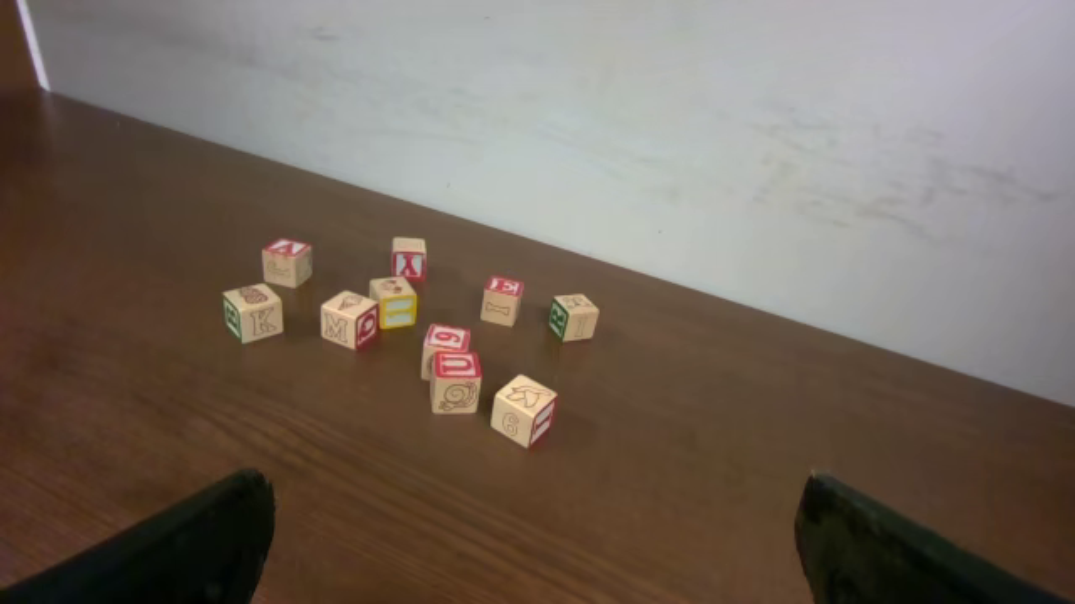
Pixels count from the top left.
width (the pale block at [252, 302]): 4 centimeters
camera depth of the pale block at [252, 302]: 39 centimeters
